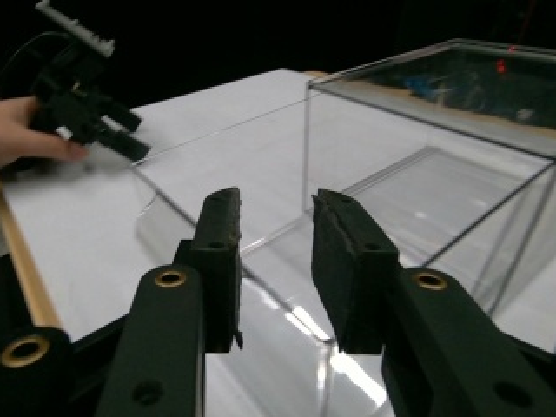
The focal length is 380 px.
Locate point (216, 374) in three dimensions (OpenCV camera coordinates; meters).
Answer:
(-0.034, 0.092, 0.207)

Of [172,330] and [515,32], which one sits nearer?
[172,330]

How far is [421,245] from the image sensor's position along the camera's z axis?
0.962 ft

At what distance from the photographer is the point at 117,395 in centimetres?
4.5

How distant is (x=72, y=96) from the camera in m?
0.354

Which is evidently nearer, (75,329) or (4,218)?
(75,329)

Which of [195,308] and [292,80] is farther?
[292,80]

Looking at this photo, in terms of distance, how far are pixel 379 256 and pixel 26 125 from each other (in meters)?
0.421

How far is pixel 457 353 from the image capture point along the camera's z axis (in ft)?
0.183

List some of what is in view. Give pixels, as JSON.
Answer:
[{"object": "clear box", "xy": [435, 164]}]

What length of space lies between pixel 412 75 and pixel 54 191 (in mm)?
353

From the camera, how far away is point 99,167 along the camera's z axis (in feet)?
1.335

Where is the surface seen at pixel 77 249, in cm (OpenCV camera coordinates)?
(-16.3, 3.3, 29.4)

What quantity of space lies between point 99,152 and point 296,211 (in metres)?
0.263

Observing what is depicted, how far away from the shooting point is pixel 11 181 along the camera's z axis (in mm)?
385

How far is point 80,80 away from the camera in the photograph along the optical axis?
0.375 metres

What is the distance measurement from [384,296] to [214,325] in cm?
3.5

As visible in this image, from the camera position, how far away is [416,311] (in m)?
0.065
